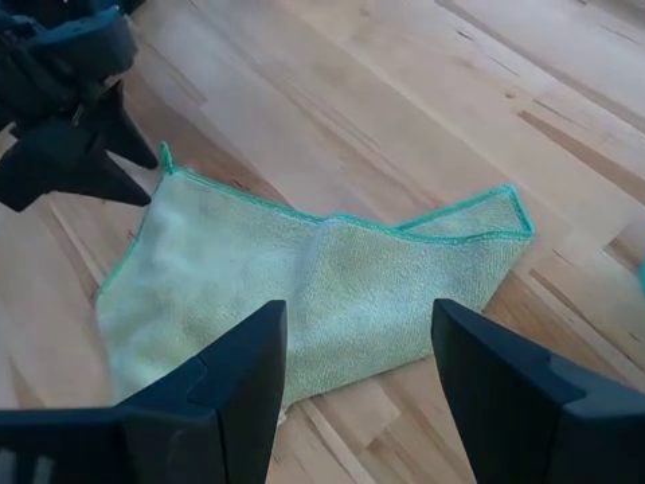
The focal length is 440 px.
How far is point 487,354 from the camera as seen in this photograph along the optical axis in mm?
76

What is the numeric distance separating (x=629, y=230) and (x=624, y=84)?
11.9 cm

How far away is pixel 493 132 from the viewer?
0.343 meters

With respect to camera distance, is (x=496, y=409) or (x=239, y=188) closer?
(x=496, y=409)

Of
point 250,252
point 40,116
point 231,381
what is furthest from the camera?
point 250,252

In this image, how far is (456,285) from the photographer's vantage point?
12.35 inches

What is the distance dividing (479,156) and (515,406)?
0.301 m

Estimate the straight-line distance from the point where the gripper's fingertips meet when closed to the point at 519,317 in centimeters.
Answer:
22.8

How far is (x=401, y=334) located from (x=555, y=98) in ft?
0.724

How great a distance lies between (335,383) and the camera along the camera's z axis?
1.028ft

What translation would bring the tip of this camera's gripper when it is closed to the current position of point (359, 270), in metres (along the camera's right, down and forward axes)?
(0.018, 0.003, 0.226)

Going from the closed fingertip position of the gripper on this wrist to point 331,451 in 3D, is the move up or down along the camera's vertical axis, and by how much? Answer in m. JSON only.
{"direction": "down", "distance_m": 0.126}

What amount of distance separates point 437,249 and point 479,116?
0.386 ft

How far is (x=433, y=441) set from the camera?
0.940ft

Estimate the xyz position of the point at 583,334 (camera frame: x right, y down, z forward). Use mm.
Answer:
(173, 61, 285)

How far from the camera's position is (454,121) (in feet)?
1.161

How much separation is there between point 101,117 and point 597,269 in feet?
1.174

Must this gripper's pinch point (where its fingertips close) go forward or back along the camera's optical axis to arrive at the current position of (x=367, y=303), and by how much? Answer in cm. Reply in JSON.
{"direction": "forward", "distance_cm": 21.6}

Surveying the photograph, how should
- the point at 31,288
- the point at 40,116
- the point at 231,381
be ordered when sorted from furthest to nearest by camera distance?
the point at 31,288
the point at 40,116
the point at 231,381

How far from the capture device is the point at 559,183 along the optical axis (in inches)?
12.54

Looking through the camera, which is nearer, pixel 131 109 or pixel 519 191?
pixel 519 191

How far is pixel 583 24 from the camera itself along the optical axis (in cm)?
35.3

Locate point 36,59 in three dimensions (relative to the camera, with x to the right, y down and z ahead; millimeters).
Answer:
(-176, -112, 265)

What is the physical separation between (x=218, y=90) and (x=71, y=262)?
0.214 meters

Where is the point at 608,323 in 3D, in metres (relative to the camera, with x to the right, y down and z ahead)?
(0.188, 0.054, 0.283)

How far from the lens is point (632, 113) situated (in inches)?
12.65
